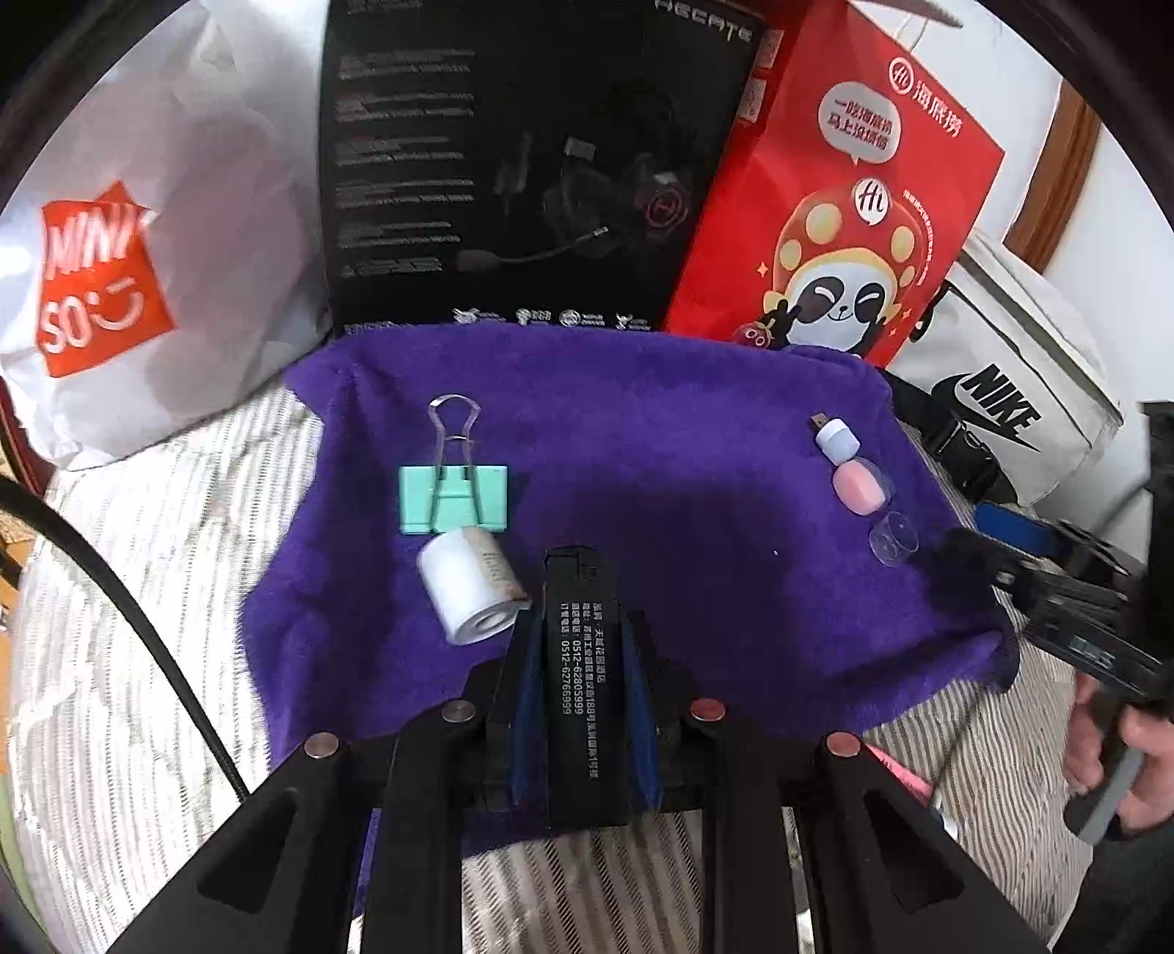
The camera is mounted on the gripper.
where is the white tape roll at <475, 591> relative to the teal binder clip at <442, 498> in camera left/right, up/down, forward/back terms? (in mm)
right 21, then down 30, then back 32
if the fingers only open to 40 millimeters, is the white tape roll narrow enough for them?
Yes
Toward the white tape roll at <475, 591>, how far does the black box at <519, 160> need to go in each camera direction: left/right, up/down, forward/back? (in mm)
left 4, then down 195, then back 32
